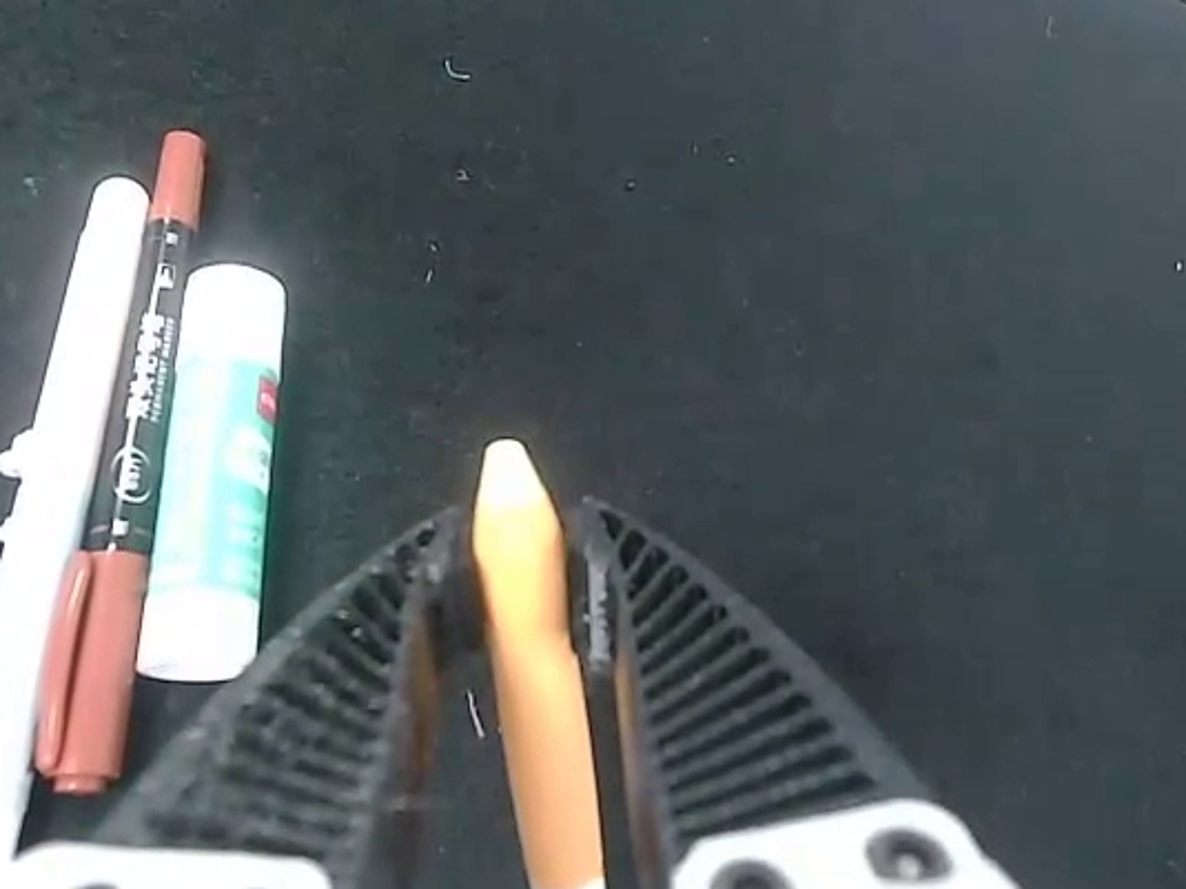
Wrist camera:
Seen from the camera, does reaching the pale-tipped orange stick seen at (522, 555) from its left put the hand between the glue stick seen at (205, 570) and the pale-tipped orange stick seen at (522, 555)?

Yes.

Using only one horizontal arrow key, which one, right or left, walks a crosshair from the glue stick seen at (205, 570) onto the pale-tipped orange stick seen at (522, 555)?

Right.

